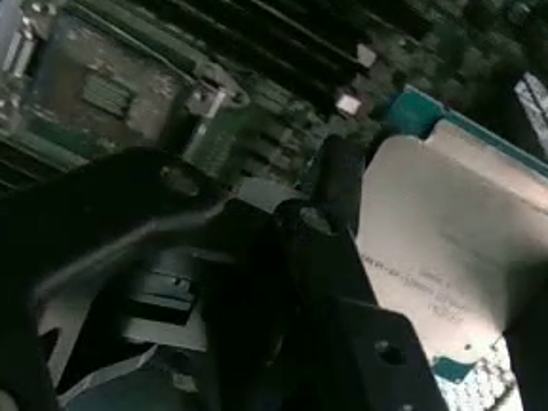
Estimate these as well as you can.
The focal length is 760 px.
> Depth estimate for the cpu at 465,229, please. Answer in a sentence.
It's roughly 13.9 centimeters from the lens.
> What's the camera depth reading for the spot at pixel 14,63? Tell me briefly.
Close to 33.7 centimeters.
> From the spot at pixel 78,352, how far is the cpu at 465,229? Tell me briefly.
Around 7.4 centimeters, point to point.
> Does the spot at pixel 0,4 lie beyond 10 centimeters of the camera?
yes
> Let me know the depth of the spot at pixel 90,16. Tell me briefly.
32.9 centimeters or so.
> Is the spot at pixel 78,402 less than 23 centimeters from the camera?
no
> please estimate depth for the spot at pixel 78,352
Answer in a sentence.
That's 10.0 centimeters.
